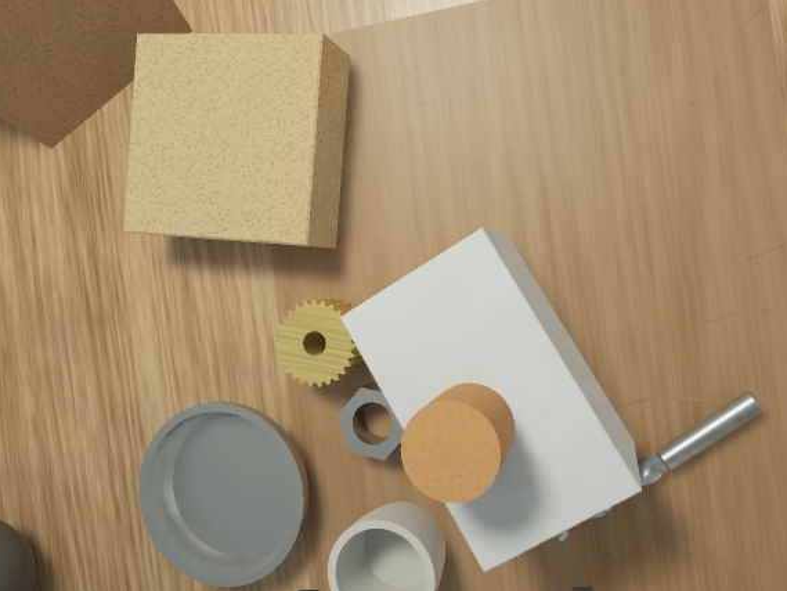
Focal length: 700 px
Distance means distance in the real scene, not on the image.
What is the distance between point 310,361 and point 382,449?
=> 4.4cm
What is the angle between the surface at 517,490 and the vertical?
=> 90°
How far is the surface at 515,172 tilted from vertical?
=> 90°
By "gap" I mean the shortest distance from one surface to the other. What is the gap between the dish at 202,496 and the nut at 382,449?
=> 2.2cm
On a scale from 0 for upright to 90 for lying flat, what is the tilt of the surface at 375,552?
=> 90°
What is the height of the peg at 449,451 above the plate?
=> 3.0cm
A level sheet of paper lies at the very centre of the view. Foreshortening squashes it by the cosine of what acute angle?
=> 17°
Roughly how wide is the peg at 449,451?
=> 2.7cm
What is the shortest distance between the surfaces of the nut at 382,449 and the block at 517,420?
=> 1.3cm
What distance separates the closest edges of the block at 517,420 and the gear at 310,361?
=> 1.3cm
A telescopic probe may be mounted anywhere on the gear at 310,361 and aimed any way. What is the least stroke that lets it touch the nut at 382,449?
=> 0.7cm
